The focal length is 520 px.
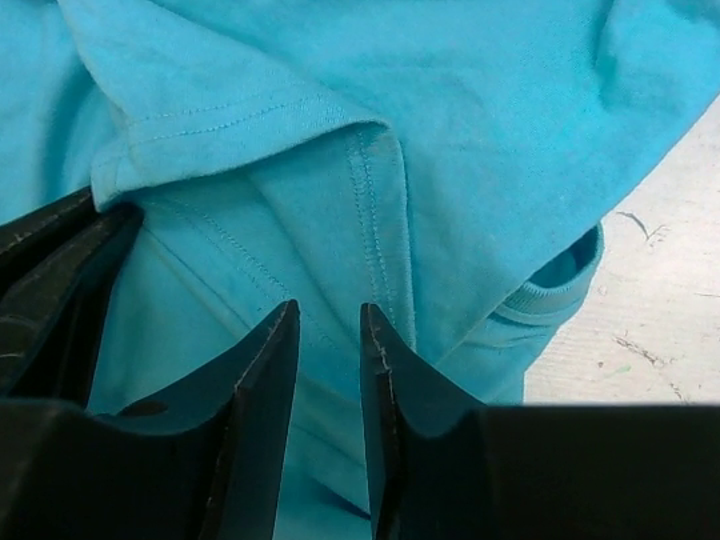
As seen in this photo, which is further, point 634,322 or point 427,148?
point 634,322

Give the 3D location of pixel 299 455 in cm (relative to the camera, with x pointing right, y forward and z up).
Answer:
(-2.2, 18.8, -6.6)

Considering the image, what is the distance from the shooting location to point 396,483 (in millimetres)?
65

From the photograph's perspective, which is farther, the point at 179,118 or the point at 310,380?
the point at 310,380

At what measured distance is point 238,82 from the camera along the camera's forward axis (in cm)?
15.4

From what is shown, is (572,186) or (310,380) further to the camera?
(310,380)

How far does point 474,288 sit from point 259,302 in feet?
0.238

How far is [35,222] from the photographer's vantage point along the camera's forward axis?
0.155 meters

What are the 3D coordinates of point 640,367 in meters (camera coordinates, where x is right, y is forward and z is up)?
(0.099, 0.185, -0.034)

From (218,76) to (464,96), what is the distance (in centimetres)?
7.4

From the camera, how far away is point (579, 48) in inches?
6.07

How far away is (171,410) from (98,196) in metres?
0.115

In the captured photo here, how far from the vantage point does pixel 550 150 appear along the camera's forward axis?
0.152m

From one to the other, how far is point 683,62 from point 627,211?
49mm

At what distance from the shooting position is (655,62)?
14.4 cm

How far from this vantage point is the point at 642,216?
174mm

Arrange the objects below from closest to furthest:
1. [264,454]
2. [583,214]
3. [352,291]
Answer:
[264,454], [583,214], [352,291]

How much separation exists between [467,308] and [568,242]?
0.034 metres

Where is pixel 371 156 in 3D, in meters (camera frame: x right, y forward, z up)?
(0.003, 0.160, 0.035)

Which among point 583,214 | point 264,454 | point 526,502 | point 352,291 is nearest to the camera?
point 526,502

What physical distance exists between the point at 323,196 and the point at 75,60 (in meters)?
0.096

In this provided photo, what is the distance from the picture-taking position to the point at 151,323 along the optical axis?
189 millimetres

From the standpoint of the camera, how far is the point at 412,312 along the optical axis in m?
0.164
